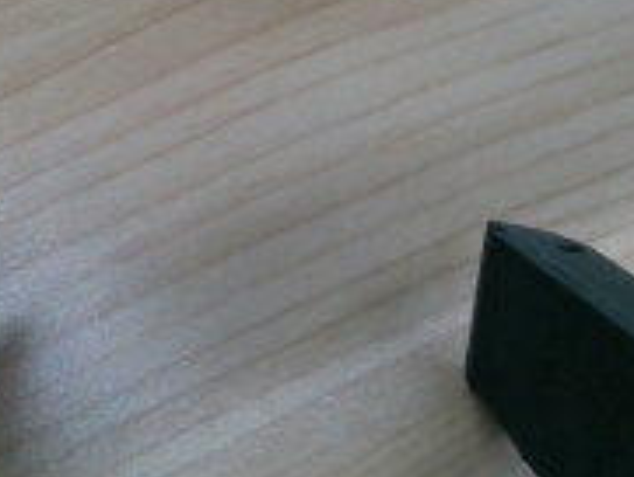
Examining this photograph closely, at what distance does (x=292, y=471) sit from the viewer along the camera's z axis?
102mm

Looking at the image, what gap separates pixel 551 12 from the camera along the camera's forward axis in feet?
0.50

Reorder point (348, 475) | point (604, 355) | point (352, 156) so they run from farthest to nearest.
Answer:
point (352, 156), point (348, 475), point (604, 355)

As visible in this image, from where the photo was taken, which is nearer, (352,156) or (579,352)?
(579,352)

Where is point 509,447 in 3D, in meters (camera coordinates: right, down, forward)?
(0.025, 0.028, 0.111)

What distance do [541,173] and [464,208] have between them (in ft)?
0.05

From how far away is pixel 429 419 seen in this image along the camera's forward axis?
110 mm

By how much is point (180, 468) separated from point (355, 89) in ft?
0.23

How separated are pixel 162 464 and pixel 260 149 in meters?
0.05

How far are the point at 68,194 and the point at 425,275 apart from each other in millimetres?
56

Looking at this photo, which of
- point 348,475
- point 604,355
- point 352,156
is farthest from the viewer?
point 352,156

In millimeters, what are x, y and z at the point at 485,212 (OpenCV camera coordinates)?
(25, -4, 128)

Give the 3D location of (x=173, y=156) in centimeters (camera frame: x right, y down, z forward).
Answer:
(-2.3, -1.3, 12.2)

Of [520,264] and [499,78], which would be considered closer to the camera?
[520,264]

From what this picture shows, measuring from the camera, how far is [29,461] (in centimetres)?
9.5

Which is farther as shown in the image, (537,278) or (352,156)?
(352,156)

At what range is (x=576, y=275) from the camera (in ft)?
0.27

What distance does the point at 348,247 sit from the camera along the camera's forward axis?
12.0 cm

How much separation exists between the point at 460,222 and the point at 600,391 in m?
0.05

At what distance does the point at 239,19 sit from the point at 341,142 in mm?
31

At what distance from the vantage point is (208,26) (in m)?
0.14

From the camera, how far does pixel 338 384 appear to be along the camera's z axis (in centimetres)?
10.9

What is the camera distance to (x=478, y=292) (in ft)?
0.31
